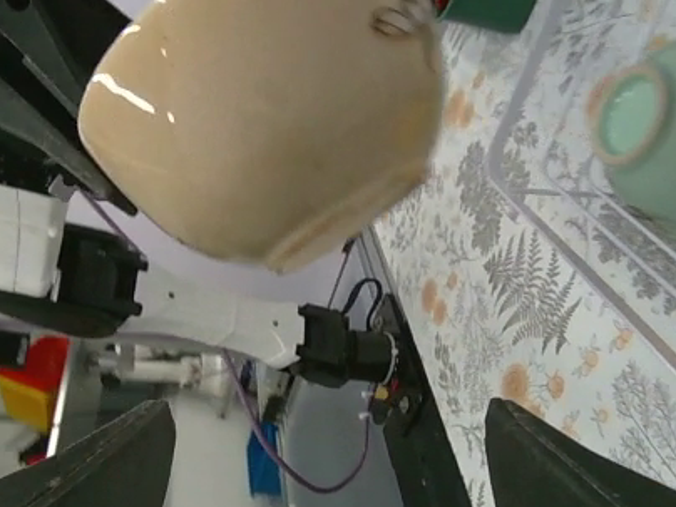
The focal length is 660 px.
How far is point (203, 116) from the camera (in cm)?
15.7
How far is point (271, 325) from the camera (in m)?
0.718
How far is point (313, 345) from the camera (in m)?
0.741
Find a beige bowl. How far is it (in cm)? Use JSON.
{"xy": [261, 112], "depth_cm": 15.6}
